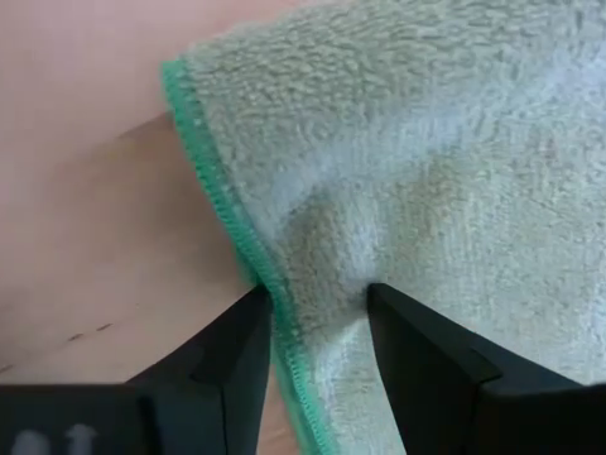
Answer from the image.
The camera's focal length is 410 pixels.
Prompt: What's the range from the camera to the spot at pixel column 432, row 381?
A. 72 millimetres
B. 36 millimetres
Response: A. 72 millimetres

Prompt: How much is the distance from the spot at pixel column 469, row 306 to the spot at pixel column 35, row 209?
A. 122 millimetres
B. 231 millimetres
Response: A. 122 millimetres

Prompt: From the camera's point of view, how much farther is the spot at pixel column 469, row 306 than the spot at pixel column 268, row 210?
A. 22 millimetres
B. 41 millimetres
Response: A. 22 millimetres

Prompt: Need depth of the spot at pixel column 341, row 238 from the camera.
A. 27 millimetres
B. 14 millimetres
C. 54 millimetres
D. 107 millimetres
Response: D. 107 millimetres

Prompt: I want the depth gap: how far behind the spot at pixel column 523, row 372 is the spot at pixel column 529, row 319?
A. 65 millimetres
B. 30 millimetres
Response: A. 65 millimetres

